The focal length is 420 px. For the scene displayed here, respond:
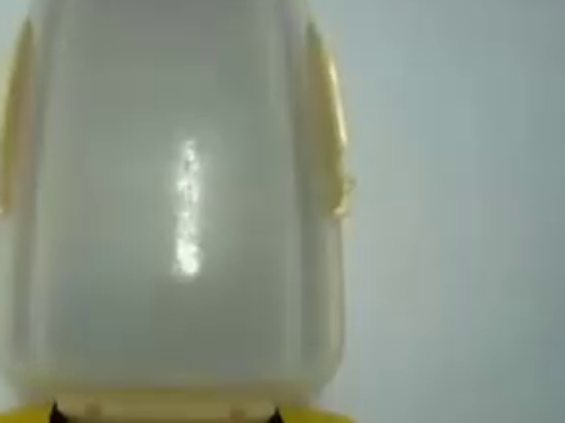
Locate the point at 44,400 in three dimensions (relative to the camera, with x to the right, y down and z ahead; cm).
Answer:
(-7.0, 6.0, 10.6)

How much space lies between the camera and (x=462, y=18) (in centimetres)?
19.1

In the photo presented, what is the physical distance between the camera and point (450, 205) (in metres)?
0.160

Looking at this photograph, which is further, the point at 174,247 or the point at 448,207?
the point at 448,207

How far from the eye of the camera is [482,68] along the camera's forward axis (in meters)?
0.185

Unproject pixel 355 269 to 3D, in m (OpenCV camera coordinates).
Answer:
(0.025, 0.019, 0.143)

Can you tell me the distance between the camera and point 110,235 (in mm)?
124

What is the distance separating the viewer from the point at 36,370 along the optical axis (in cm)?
10.8

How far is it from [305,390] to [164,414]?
47 mm

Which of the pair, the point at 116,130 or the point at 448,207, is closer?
the point at 116,130

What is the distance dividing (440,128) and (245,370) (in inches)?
4.78

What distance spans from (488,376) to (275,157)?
12.3cm

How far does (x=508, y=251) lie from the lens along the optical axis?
6.47 inches

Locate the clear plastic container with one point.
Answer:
(170, 159)

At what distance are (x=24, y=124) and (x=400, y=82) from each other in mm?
147

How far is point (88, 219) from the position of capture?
12.3 centimetres

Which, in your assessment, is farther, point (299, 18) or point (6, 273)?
point (299, 18)

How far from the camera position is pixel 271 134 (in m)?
0.146
